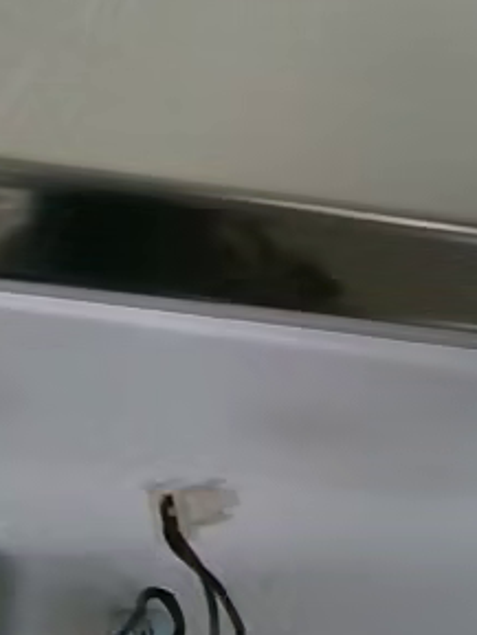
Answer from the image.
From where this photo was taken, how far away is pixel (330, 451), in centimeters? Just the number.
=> 13.3
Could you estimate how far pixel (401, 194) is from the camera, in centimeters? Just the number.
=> 12.4
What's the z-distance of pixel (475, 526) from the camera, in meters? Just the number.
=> 0.141
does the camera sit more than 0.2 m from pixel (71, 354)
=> no
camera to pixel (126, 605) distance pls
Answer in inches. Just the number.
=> 5.3
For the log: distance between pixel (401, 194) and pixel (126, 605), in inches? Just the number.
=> 3.0
